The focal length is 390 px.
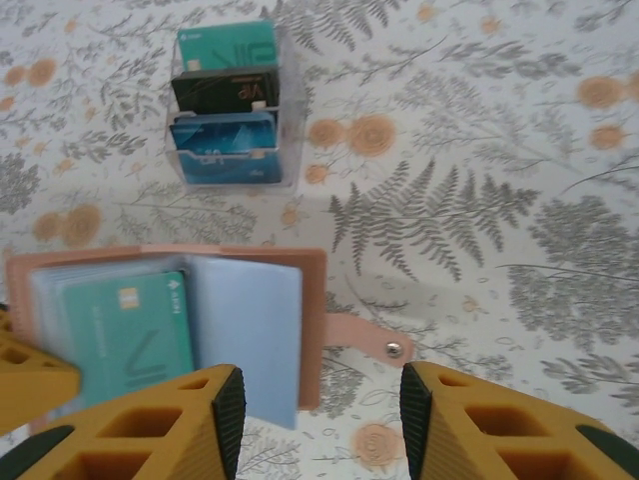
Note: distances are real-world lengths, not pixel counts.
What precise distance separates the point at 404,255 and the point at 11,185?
423mm

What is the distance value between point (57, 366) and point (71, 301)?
0.033 metres

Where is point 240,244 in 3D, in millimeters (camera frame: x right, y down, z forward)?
(-69, 5, 336)

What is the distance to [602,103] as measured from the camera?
296mm

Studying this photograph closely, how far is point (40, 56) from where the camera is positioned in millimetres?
471

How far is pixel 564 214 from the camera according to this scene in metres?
0.281

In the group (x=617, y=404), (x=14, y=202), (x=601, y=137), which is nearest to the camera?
(x=617, y=404)

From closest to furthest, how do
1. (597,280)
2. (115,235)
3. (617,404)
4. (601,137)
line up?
1. (617,404)
2. (597,280)
3. (601,137)
4. (115,235)

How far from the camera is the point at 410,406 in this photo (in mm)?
85

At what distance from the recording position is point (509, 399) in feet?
0.235

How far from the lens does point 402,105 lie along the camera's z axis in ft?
1.102

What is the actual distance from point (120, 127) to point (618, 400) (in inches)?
18.87

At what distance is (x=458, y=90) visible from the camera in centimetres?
32.8

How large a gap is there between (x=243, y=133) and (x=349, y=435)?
240mm

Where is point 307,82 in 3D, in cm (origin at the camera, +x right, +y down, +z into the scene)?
(-1.3, -14.6, 36.6)

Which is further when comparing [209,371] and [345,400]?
[345,400]

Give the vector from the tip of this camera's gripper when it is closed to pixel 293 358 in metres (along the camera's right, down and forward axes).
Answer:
(-0.015, 0.028, 0.113)

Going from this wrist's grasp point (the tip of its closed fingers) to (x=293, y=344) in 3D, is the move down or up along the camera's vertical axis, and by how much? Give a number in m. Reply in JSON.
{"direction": "down", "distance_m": 0.021}

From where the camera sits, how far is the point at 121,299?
0.193 metres

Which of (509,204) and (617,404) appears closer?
(617,404)

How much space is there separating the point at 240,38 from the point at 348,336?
0.812ft

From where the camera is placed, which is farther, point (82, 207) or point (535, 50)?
point (82, 207)

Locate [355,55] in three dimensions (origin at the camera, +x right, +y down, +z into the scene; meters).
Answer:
(0.033, -0.169, 0.362)

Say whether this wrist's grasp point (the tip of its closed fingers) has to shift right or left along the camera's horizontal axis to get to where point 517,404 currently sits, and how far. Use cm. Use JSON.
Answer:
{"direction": "right", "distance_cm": 3.5}

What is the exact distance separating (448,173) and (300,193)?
0.401 ft

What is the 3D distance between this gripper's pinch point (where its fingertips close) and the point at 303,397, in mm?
150

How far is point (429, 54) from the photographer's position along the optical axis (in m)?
0.344
